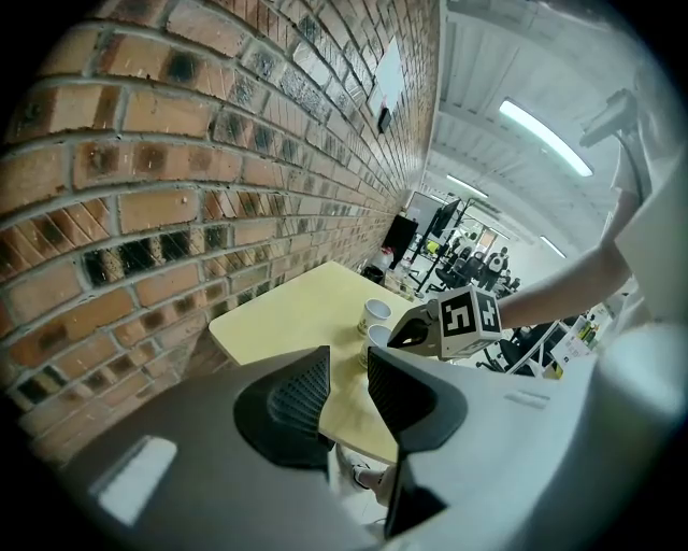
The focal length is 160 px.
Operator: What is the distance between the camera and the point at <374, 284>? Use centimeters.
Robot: That's 74.9 cm.
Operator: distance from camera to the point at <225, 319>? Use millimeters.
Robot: Looks like 323 mm.
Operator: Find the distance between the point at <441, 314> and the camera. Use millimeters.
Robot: It's about 211 mm away.
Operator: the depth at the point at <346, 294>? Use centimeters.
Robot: 60.4 cm.
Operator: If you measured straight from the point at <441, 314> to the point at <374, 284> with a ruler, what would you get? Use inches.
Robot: Best guess: 21.2 in.
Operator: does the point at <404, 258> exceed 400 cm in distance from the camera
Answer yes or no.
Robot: No
